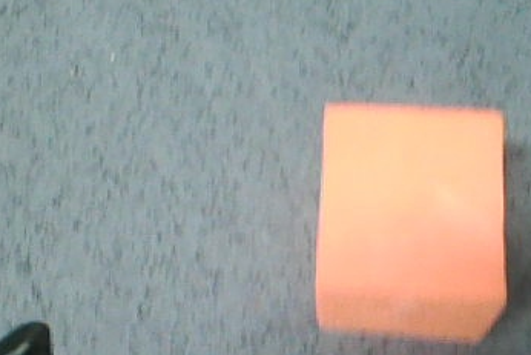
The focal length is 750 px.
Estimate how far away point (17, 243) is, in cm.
30.4
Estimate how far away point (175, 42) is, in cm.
34.2
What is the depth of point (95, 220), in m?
0.307
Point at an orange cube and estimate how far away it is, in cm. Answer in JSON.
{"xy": [412, 222], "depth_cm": 23.6}
